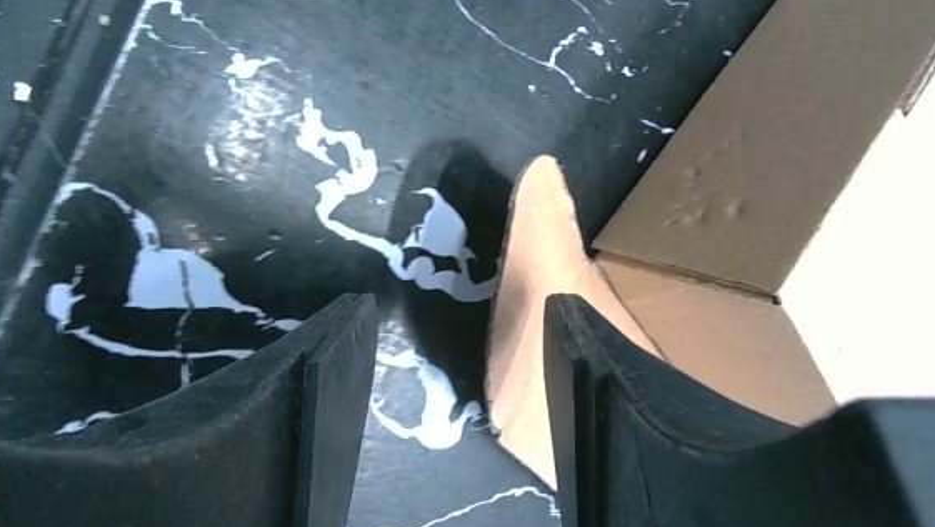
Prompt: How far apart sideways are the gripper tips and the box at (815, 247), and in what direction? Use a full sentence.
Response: Relative to the jaws, the side-to-side position of the box is 3 inches to the right.

